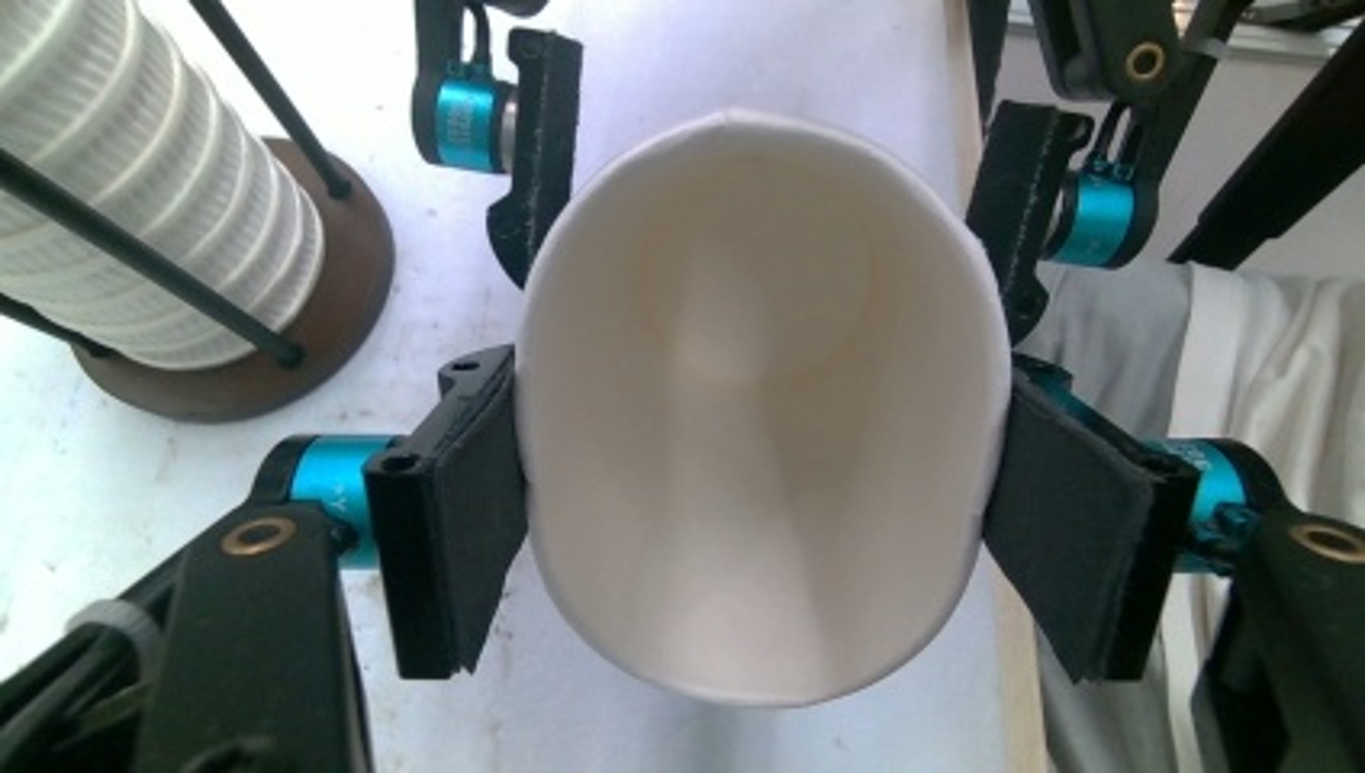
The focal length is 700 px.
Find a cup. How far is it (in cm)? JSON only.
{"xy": [764, 346], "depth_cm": 12.3}
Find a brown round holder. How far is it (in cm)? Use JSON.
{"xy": [223, 394], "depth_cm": 22.0}
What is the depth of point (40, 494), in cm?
22.1
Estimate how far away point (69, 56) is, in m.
0.142
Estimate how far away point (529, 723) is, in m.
0.194
